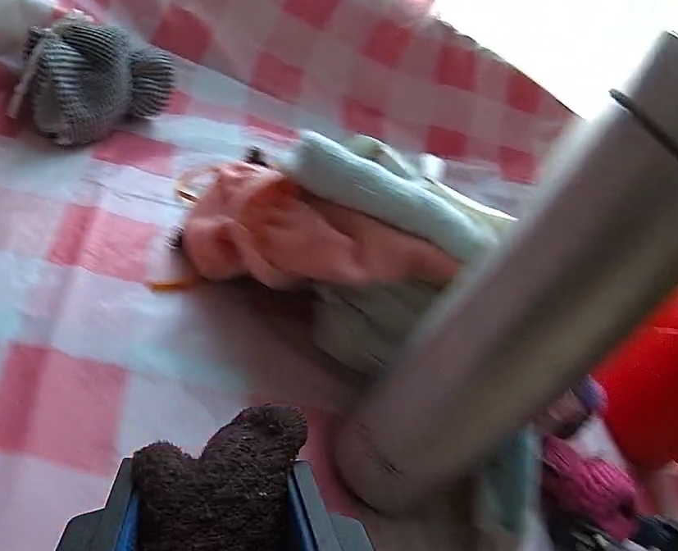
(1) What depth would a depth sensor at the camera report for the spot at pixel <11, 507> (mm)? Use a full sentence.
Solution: Relative to the camera, the spot at pixel <11, 507> sits at a depth of 133 mm.
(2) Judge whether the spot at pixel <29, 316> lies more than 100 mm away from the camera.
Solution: yes
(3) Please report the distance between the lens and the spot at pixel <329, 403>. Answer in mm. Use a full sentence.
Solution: Along the camera's viewing axis, the spot at pixel <329, 403> is 244 mm out.
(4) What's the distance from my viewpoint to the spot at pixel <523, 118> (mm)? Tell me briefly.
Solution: The depth of the spot at pixel <523, 118> is 617 mm.
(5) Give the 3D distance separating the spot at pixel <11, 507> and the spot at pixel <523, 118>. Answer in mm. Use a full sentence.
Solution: From the spot at pixel <11, 507> to the spot at pixel <523, 118> it is 668 mm.
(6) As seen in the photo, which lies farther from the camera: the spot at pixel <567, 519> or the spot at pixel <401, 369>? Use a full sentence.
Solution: As for the spot at pixel <567, 519> and the spot at pixel <401, 369>, the farther away is the spot at pixel <567, 519>.
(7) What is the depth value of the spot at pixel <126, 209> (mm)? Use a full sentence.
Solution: From the viewpoint of this photo, the spot at pixel <126, 209> is 277 mm away.
